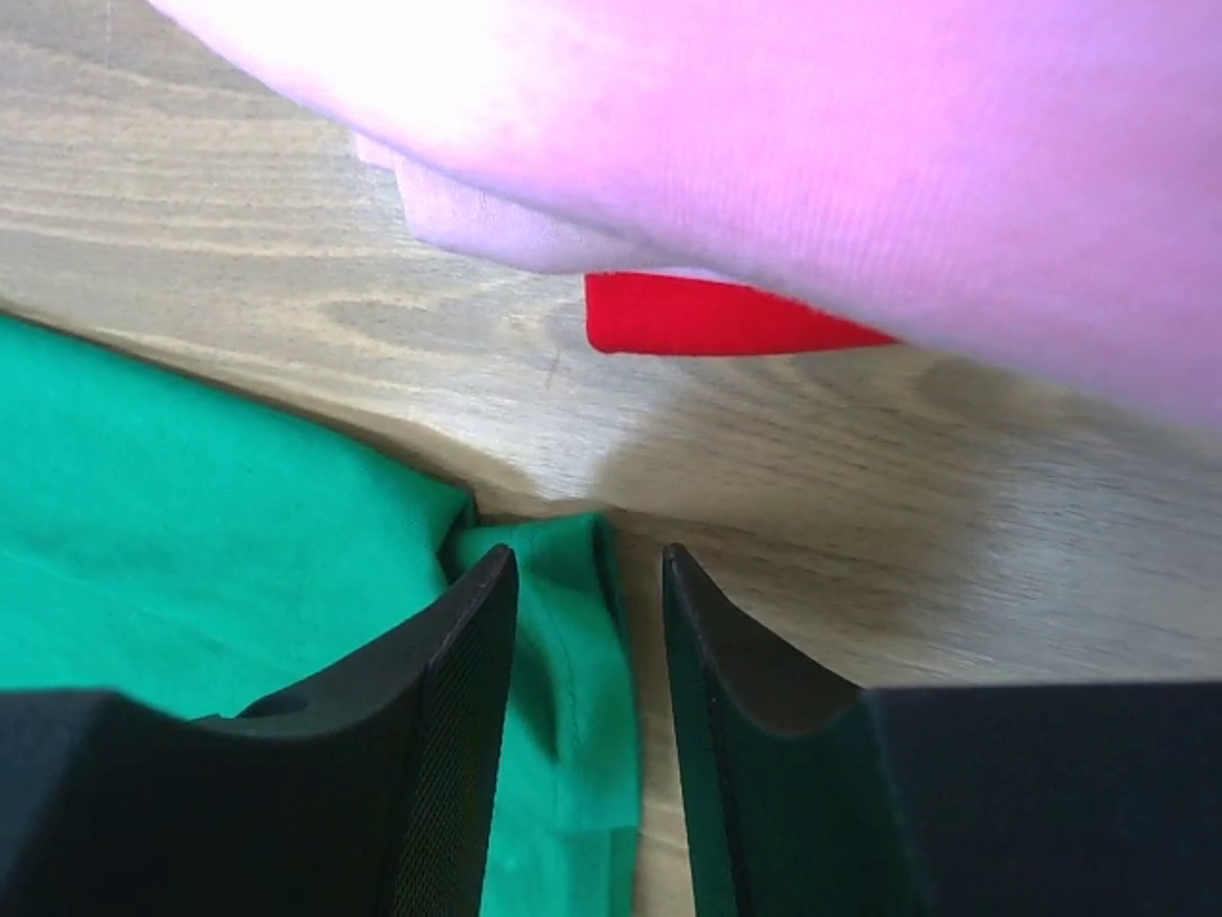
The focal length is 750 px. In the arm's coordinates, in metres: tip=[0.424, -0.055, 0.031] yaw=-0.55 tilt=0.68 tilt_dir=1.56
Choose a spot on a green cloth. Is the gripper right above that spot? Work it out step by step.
Green cloth: pixel (205, 545)
Going straight down, the gripper lands at: (612, 536)
Error right in the picture ≈ -0.120 m
Error up in the picture ≈ -0.019 m
Picture right, in the arm's axes = (cos(yaw), sin(yaw)) = (cos(-0.55), sin(-0.55)) = (0.853, -0.523)
Picture up, in the arm's axes = (-sin(yaw), cos(yaw)) = (0.523, 0.853)
Move = error right × picture right + error up × picture up = -0.120 × (0.853, -0.523) + (-0.019) × (0.523, 0.853) = (-0.112, 0.047) m
Target = tip + move = (0.424, -0.055) + (-0.112, 0.047) = (0.312, -0.008) m
Distance to move = √((-0.112)² + 0.047²) = 0.121 m
Lined up (within 0.02 m)? 0.121 ≥ 0.02, so no
